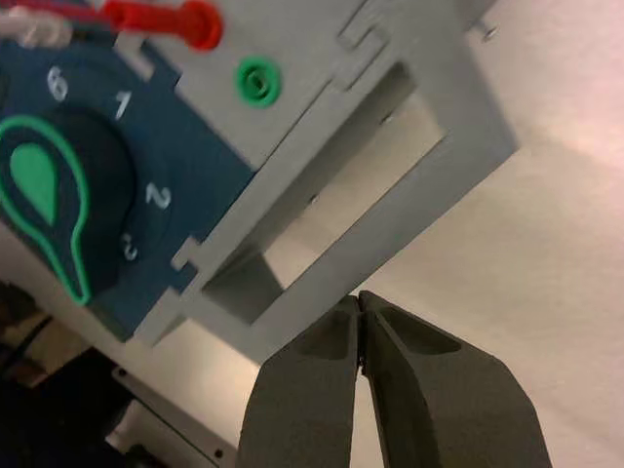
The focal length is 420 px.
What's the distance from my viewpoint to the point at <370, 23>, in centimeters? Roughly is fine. 11 cm.
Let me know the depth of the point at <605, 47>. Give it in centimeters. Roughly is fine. 16 cm.
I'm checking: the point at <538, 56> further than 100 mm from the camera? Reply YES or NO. YES.
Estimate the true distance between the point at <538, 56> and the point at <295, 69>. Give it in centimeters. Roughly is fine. 11 cm.
